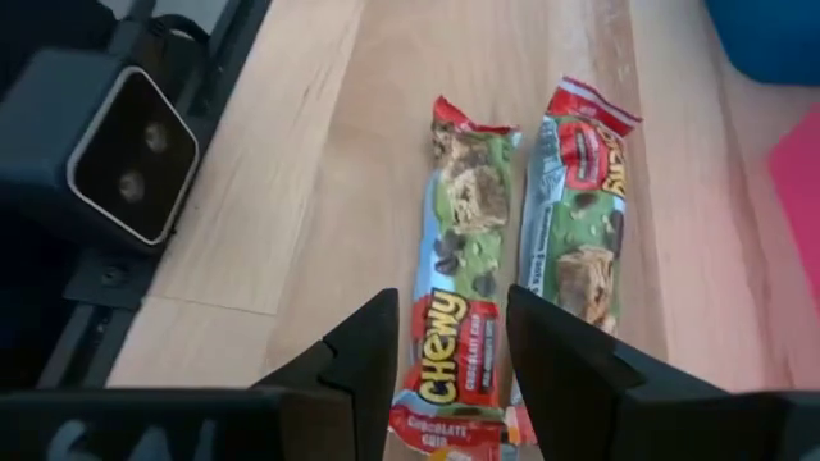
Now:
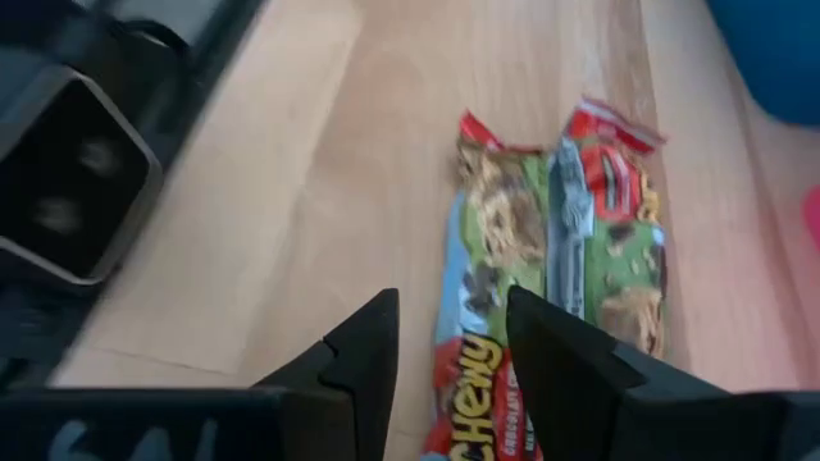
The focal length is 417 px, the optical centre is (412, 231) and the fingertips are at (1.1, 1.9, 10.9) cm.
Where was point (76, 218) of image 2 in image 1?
[140, 188]
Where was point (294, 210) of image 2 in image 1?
[313, 181]
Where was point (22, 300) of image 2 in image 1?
[104, 259]
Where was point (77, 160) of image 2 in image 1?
[142, 140]
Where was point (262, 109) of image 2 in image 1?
[280, 91]
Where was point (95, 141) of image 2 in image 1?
[150, 124]
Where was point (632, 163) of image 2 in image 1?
[605, 139]
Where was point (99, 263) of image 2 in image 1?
[164, 227]
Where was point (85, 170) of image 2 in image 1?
[147, 148]
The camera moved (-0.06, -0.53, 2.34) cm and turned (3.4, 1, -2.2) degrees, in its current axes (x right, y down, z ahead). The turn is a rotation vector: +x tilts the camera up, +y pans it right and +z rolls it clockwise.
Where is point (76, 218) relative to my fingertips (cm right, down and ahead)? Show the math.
Same point in image 1: (140, 188)
Lens distortion: small
Without the rotation = (140, 188) rotated by (-3.4, -1, 2.2) degrees = (132, 202)
Shift in x = 132 − 76 = 56 px
Pixels from centre = 132 − 412 = -280 px
Depth = (focal length × move right − pixels from centre × move ahead) / shift = (417 × (-0.06) − (-280) × 2.34) / 56 = (-25.02 − (-655.2)) / 56 = 630.18 / 56 = 11.3 cm
Right of the camera ≈ -9.3 cm
Down from the camera ≈ -0.4 cm
From the fingertips = (right, down, depth) − fingertips = (-9.3, -0.4, 11.3) − (1.1, 1.9, 10.9) = (-10.4, -2.3, 0.4) cm
Between the fingers? no
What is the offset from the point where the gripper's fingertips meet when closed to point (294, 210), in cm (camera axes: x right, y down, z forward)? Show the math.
Same point in image 1: (313, 181)
Lens distortion: small, but there's too little parallax to triangulate reliably
Depth ≈ 14.4 cm
Right of the camera = (x − centre x) × depth / focal length = (294 − 412) × 14.4 / 417 = -4.1 cm
Down from the camera = (y − centre y) × depth / focal length = (210 − 231) × 14.4 / 417 = -0.7 cm
From the fingertips = (right, down, depth) − fingertips = (-4.1, -0.7, 14.4) − (1.1, 1.9, 10.9) = (-5.2, -2.6, 3.5) cm
Between the fingers? no
